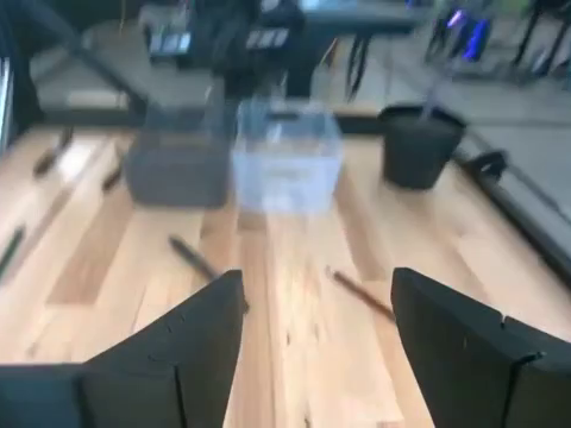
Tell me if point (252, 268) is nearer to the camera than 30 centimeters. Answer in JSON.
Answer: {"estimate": false}
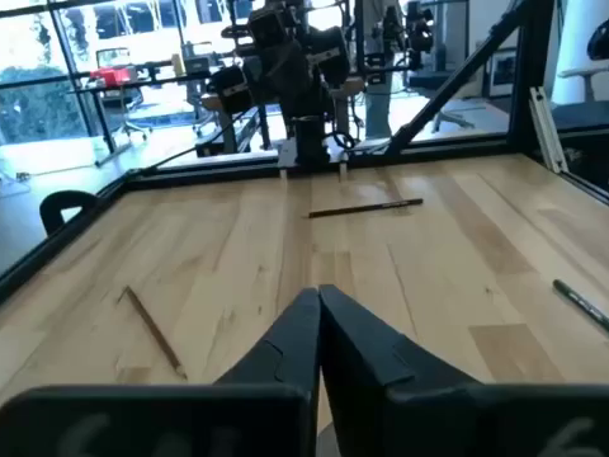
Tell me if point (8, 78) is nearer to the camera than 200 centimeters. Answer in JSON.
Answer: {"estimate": false}
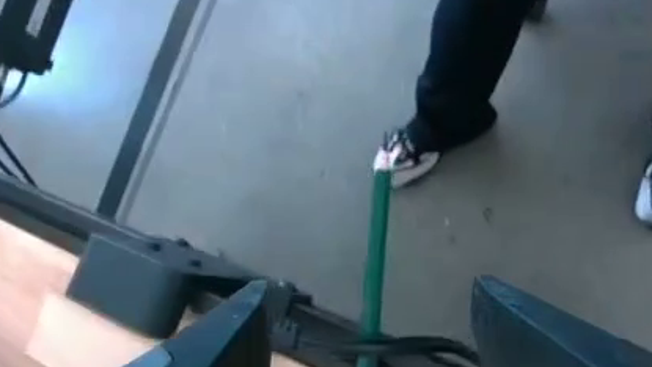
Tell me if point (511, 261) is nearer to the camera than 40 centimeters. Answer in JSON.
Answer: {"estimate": false}
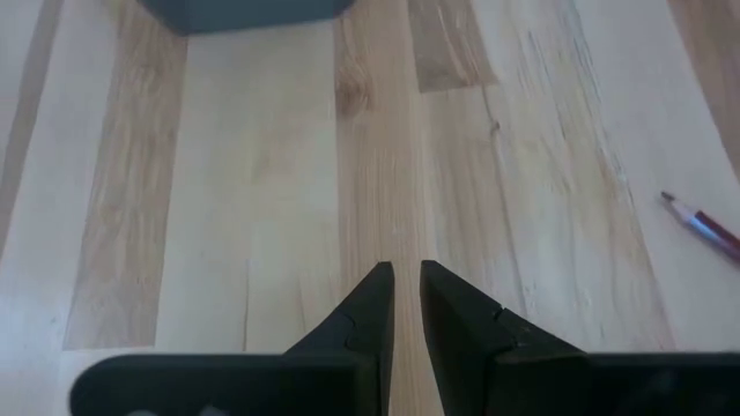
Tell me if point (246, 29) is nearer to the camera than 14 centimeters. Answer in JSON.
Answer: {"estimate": false}
